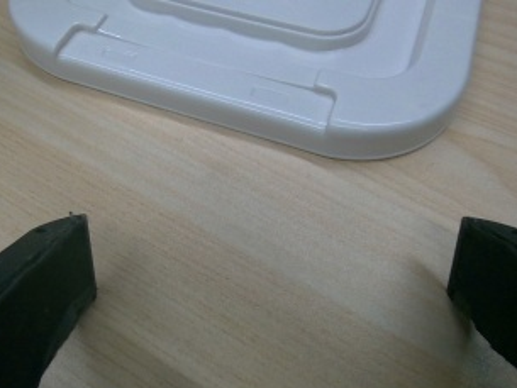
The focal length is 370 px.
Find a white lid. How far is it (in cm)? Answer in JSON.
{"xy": [353, 109], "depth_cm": 10.9}
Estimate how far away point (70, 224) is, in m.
0.07
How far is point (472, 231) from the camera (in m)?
0.08
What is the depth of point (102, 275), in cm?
9.8
